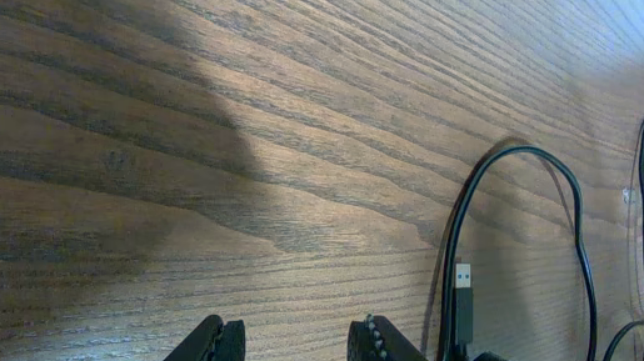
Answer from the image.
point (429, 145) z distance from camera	8.0 inches
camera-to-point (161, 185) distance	4.6 inches
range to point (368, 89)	7.0 inches
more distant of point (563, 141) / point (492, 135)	Point (563, 141)
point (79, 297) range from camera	4.0 inches
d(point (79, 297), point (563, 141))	12.9 inches
